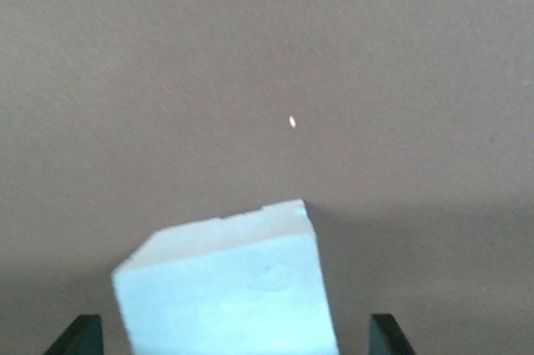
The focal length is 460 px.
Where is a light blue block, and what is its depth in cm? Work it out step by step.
Position in the image: (221, 297)
Endpoints: (134, 351), (327, 308)
Size in pixels = √((327 − 134)² + (351 − 308)²) = 198 px
True size ≈ 5.9 cm
Distance = focal length × true size / size in pixels = 460 × 5.9 / 198 = 13.7 cm
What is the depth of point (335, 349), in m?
0.134
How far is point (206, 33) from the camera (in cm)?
18.6
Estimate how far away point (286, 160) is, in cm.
19.2
